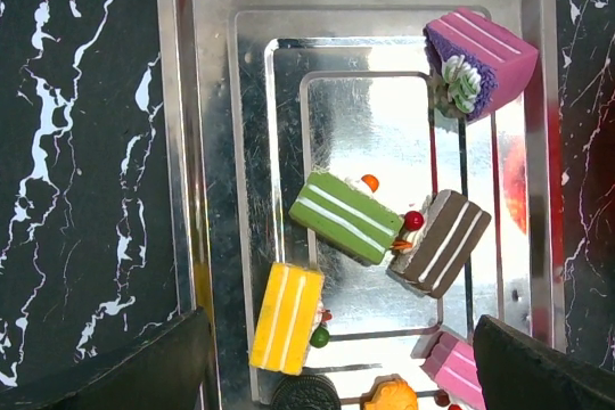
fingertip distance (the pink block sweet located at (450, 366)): 15 centimeters
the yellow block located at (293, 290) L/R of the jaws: left
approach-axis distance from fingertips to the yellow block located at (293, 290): 8 centimeters
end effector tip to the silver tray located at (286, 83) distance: 20 centimeters
